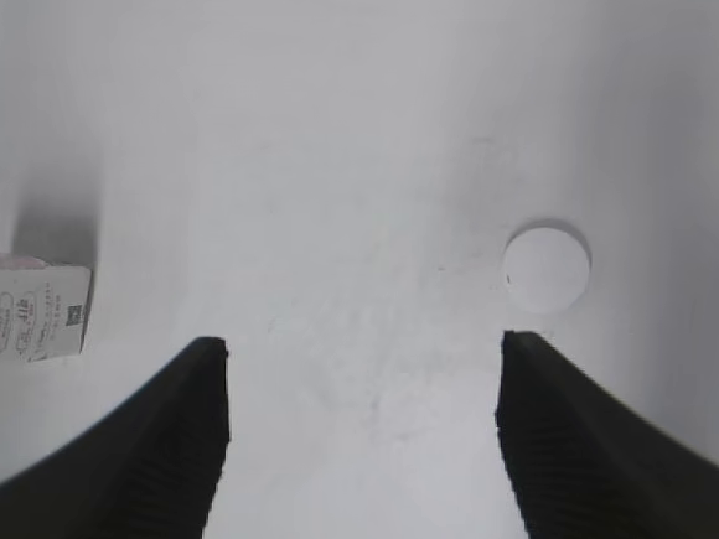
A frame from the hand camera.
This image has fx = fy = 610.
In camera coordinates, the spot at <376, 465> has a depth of 30.6 centimetres.
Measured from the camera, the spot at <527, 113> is 27.7 centimetres away.
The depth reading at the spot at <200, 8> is 32.7 centimetres.
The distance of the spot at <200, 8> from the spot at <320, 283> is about 16.2 centimetres.
